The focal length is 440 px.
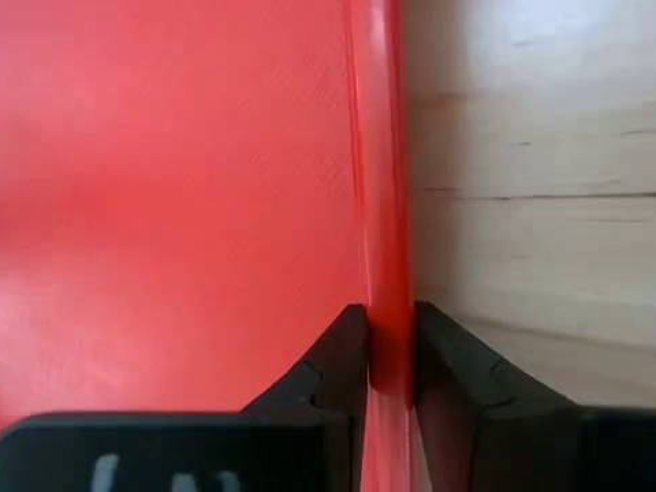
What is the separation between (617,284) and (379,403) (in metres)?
0.053

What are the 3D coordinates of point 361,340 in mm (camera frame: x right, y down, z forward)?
(6, 18, 83)

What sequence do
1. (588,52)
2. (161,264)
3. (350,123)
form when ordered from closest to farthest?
(588,52) < (350,123) < (161,264)

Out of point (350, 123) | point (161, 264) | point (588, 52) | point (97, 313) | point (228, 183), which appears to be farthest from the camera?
point (97, 313)

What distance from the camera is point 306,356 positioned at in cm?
7.6

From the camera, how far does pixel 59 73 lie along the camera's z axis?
15.4cm

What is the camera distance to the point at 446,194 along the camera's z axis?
0.307 ft

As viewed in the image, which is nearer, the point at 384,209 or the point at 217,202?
the point at 384,209

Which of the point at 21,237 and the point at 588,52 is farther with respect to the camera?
the point at 21,237

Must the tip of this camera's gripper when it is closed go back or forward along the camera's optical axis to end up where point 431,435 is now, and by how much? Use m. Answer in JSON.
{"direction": "back", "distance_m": 0.028}

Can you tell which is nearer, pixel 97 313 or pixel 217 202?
pixel 217 202

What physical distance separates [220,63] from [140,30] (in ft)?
0.107

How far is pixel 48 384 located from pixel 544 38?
24.6 centimetres

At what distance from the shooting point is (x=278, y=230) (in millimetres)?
121

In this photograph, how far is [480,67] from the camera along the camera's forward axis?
3.31 inches

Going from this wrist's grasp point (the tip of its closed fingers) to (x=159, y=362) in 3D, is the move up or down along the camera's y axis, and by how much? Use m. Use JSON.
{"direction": "down", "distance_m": 0.024}

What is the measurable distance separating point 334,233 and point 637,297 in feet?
0.213

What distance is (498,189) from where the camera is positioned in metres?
0.088

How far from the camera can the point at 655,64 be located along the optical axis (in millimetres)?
70

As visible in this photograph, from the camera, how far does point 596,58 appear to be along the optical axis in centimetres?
7.4

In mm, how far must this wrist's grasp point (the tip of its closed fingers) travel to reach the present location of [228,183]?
58

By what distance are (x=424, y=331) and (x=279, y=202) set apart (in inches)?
2.11

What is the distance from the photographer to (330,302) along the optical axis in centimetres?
11.5

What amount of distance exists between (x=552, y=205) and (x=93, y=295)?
0.166 m

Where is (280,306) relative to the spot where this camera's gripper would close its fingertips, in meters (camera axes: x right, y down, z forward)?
(-0.027, -0.002, 0.017)

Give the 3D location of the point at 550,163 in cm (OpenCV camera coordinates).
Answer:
(4.2, -1.6, 8.2)

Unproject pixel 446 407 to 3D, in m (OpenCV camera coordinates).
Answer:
(0.019, 0.027, 0.071)
